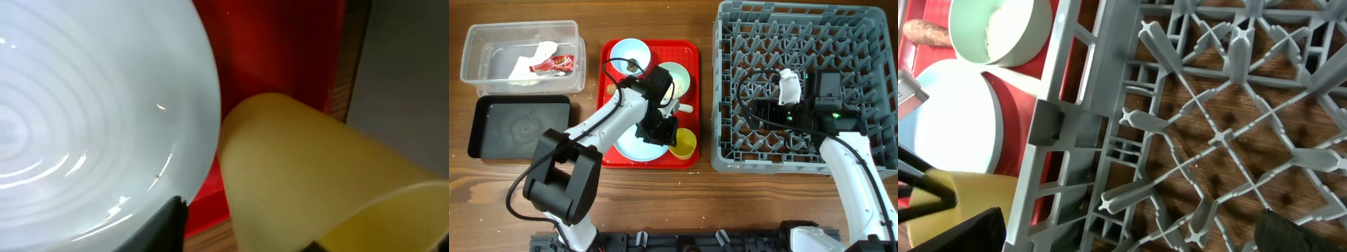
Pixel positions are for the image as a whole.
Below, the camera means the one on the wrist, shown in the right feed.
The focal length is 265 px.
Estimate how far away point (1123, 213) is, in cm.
23.8
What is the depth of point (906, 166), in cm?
21.6
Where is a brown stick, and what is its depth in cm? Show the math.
Location: (924, 32)
Opposite edges: (926, 45), (929, 22)
Apparent size = sqrt((929 - 926)^2 + (45 - 22)^2) = 23 px
Actual size ≈ 3.0 cm
Distance from the camera = focal length * actual size / apparent size = 265 * 3.0 / 23 = 34.6 cm
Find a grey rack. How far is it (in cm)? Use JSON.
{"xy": [1059, 126], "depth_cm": 18.6}
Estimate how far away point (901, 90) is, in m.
0.20
